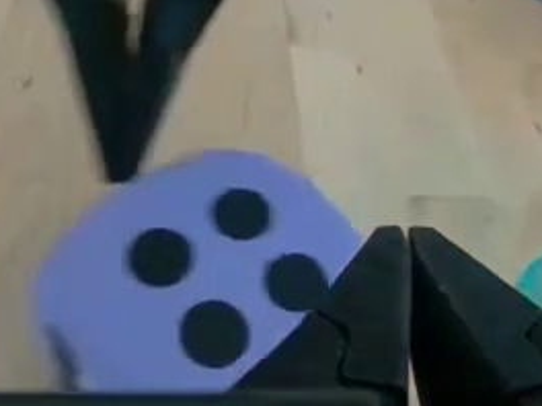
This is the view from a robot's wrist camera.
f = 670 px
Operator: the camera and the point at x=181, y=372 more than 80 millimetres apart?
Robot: yes
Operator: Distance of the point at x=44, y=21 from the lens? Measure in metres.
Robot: 0.335 metres or so.
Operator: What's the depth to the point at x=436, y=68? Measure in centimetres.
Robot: 36.3 centimetres from the camera.
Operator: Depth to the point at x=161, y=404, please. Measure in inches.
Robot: The camera is 1.4 inches from the point at x=161, y=404.
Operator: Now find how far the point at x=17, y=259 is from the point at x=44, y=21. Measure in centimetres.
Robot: Just about 13.5 centimetres.
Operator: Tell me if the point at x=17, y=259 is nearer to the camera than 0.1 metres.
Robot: no
